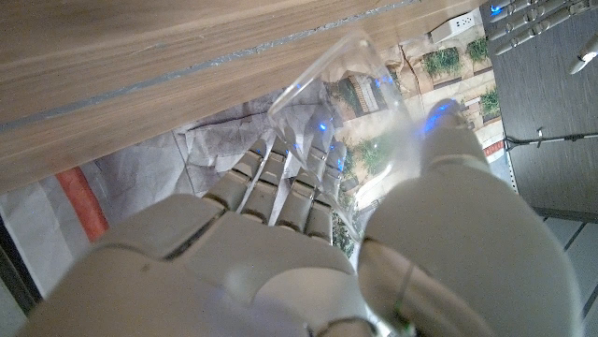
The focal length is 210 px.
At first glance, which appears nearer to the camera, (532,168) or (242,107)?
(242,107)

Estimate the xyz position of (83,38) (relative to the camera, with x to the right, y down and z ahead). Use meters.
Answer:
(-0.174, -0.100, 0.165)

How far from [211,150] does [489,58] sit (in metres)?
1.264

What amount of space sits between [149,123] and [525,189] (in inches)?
121.63

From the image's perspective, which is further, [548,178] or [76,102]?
[548,178]

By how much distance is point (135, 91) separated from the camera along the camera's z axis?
265 millimetres

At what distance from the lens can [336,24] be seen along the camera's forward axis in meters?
0.355

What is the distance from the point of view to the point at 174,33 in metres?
0.203

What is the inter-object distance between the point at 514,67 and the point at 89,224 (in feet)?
9.262

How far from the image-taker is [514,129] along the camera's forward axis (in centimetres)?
198.2

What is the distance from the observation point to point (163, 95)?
0.307m

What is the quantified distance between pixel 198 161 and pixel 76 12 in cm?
39.0

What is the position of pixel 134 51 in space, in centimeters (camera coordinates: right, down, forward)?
(-16.3, -11.1, 20.1)

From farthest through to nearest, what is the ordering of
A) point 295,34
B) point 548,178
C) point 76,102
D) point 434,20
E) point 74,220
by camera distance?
point 548,178 > point 434,20 > point 74,220 > point 295,34 > point 76,102

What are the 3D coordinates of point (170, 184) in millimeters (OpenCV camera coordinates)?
(-311, 20, 489)

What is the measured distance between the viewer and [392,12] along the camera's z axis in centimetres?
42.3

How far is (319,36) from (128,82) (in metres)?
0.293

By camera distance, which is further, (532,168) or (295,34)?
(532,168)

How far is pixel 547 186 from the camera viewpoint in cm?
196.3

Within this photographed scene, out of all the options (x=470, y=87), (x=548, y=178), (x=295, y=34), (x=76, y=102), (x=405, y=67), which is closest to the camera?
(x=76, y=102)

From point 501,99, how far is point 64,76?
9.232 feet

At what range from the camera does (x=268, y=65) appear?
39.0 cm

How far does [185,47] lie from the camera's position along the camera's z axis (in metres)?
0.229
